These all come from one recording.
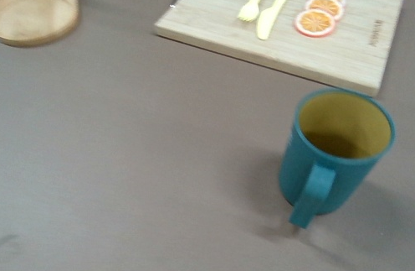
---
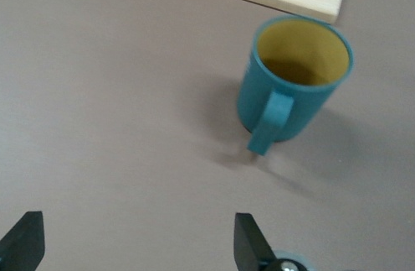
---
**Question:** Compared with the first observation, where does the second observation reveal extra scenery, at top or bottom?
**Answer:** Bottom

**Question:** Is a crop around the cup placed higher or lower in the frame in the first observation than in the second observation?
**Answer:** Lower

